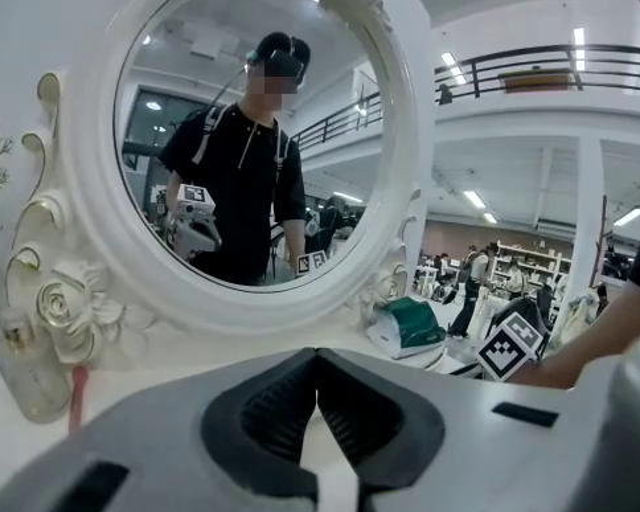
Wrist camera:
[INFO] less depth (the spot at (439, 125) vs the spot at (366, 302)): The spot at (366, 302)
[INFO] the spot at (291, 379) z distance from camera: 0.08 m
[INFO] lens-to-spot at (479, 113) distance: 1.64 m
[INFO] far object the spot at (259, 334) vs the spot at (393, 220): The spot at (393, 220)
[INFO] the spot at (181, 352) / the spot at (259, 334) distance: 0.10 m
